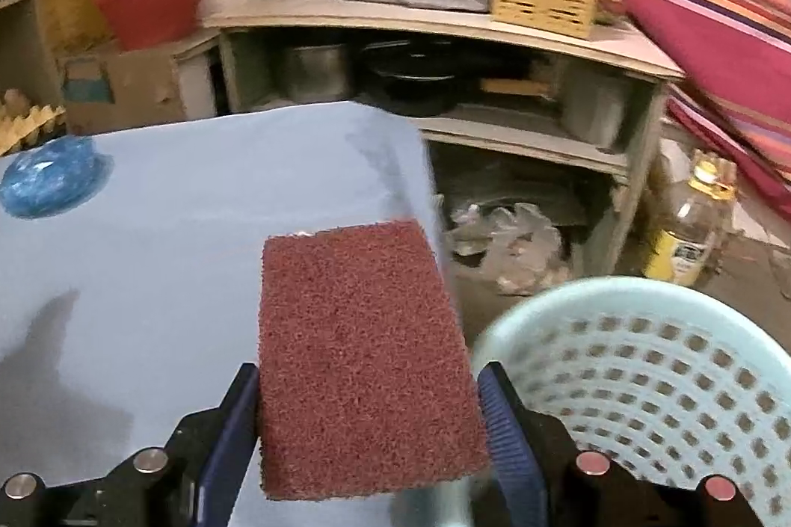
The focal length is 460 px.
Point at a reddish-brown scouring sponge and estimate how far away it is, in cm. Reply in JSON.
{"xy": [364, 382], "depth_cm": 10.5}
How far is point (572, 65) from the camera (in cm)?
68.3
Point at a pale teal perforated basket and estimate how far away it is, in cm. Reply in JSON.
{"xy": [655, 375], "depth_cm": 27.5}
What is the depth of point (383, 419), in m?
0.098
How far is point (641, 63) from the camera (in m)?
0.522
